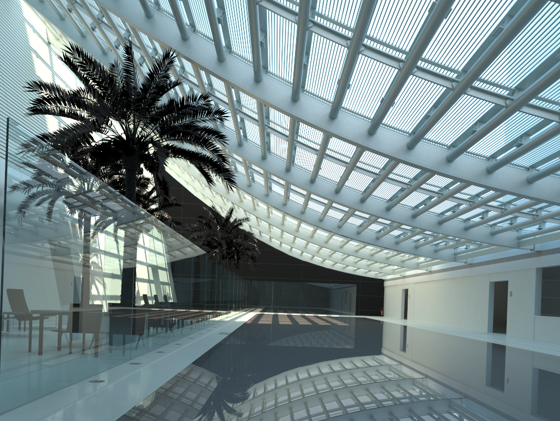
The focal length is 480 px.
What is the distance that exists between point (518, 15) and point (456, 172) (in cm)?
525

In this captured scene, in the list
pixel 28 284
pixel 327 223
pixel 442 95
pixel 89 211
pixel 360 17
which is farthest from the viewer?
pixel 327 223

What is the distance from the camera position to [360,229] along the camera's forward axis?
74.4ft

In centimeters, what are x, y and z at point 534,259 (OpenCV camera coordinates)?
(929, 176, 1761)

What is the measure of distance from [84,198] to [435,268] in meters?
25.4

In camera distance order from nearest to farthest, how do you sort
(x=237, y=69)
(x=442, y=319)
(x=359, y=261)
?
(x=237, y=69) < (x=442, y=319) < (x=359, y=261)

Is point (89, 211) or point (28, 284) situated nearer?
point (28, 284)

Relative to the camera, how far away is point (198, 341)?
39.0ft

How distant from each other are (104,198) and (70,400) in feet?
9.85

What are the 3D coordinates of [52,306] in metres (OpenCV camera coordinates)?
(-2.48, 1.04, 5.16)

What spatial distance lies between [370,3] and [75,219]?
16.3ft

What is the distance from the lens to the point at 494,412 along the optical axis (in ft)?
16.5

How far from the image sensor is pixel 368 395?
5.80 m

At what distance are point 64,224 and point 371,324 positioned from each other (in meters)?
22.9

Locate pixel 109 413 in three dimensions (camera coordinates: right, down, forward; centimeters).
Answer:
(-165, 193, 439)

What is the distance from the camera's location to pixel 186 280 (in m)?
13.0

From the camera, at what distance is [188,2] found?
11.1m

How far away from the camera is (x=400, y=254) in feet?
95.8

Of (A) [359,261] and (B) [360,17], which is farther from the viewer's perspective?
(A) [359,261]

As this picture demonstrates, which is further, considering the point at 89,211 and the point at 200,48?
the point at 200,48

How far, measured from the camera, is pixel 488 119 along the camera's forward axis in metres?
9.98

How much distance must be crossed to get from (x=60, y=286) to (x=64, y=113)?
7568 millimetres

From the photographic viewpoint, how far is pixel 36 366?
474cm
